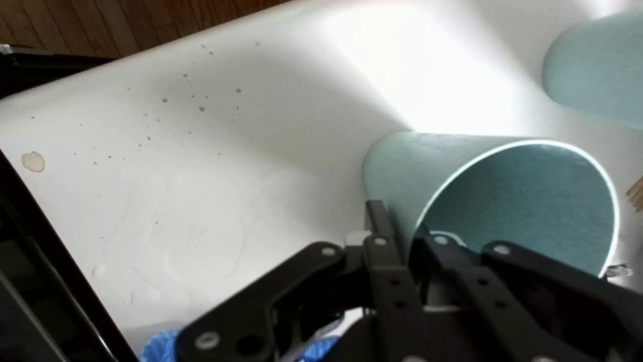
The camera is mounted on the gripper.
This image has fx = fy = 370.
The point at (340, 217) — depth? 27.0 cm.
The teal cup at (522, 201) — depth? 18.6 cm.
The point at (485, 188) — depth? 20.7 cm.
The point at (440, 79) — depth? 25.1 cm.
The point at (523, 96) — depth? 26.4 cm.
